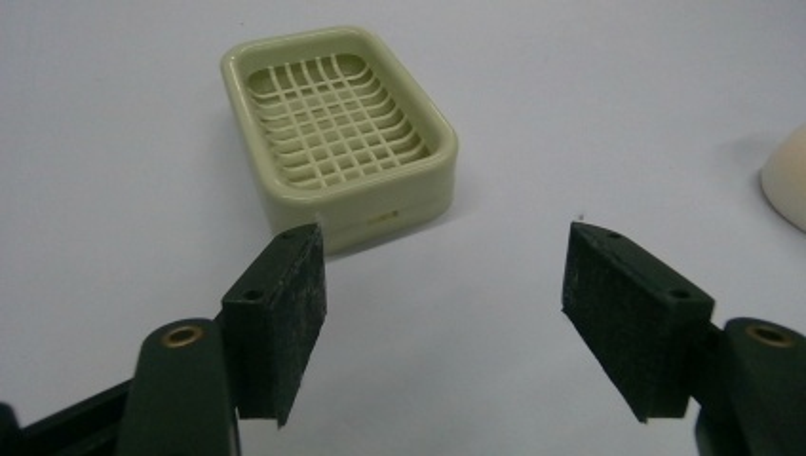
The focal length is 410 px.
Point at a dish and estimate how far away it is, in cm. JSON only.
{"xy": [341, 130], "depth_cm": 20.1}
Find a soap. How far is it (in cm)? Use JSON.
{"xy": [786, 179], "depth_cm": 19.5}
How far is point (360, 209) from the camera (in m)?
0.16
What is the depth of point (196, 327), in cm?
6.8
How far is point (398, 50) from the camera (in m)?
0.28
